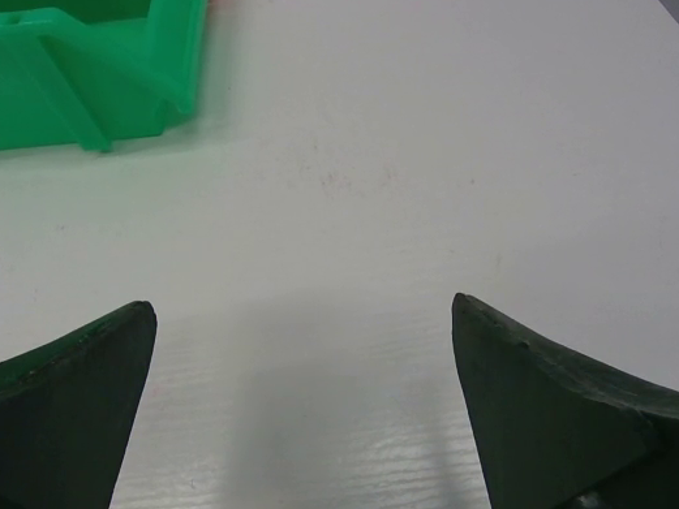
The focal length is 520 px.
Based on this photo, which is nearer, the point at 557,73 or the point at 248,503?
the point at 248,503

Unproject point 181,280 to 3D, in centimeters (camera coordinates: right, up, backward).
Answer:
(-7.0, -1.2, -22.8)

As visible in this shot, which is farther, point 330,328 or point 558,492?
point 330,328

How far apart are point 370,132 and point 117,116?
5.02 inches

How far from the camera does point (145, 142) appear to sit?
0.270 meters

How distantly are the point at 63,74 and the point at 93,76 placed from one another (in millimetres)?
13

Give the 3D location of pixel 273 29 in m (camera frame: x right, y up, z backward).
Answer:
(-0.040, 0.137, -0.308)

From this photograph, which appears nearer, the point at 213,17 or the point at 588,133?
the point at 588,133

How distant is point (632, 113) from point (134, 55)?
0.790 ft

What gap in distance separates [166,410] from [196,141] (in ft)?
0.457

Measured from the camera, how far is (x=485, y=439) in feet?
0.404

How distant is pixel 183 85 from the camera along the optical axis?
24.5 centimetres

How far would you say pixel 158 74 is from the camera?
0.769ft

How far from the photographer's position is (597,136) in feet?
0.828

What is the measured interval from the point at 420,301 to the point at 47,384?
0.153 metres

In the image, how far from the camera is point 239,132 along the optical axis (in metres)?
0.269

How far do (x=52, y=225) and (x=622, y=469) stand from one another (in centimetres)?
25.6

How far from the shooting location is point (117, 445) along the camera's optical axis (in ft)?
0.397

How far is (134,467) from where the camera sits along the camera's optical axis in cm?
19.0

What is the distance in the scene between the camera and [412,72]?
0.282m

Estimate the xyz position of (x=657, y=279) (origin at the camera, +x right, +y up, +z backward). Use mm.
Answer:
(130, -10, -214)

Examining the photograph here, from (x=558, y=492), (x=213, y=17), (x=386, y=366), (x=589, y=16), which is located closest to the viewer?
(x=558, y=492)

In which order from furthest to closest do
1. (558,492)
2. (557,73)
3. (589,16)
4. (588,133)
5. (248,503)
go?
(589,16), (557,73), (588,133), (248,503), (558,492)
